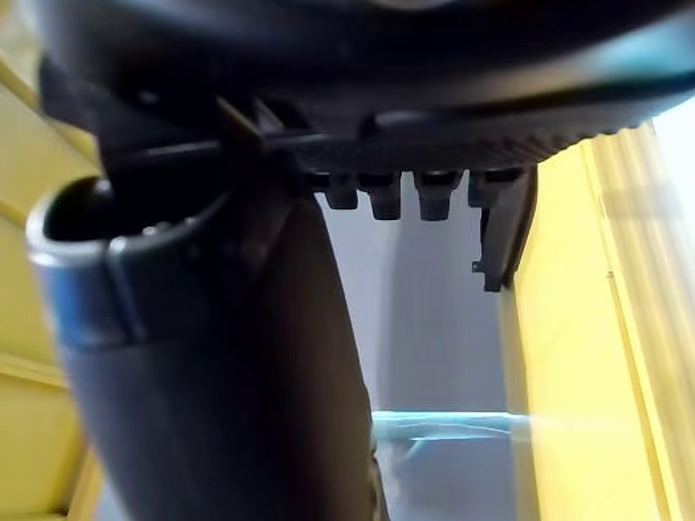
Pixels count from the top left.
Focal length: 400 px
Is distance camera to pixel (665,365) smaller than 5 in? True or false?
false
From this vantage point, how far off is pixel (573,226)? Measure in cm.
about 24.5 cm
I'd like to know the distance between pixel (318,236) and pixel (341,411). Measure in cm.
about 3.2 cm
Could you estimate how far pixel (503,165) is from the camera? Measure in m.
about 0.079 m
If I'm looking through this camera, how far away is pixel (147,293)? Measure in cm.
about 4.8 cm
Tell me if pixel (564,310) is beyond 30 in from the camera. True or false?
false
